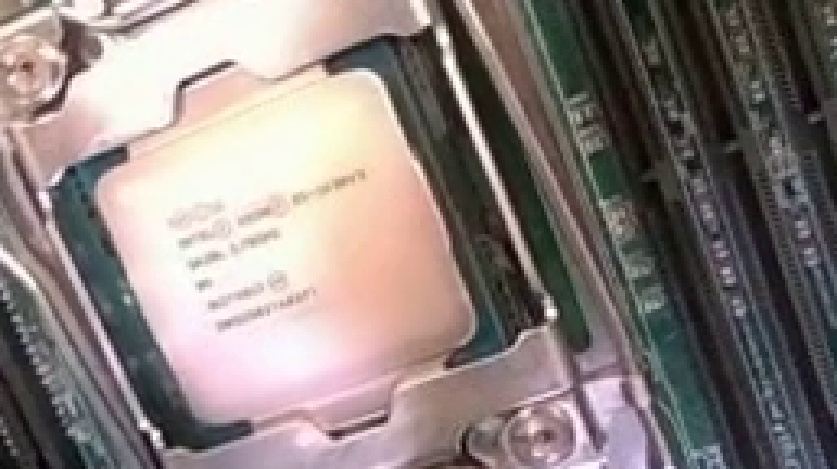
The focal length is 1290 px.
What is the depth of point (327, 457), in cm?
17.7
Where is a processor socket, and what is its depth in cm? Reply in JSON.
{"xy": [268, 161], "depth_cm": 16.4}
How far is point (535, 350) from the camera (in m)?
0.17
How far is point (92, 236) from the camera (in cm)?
17.7
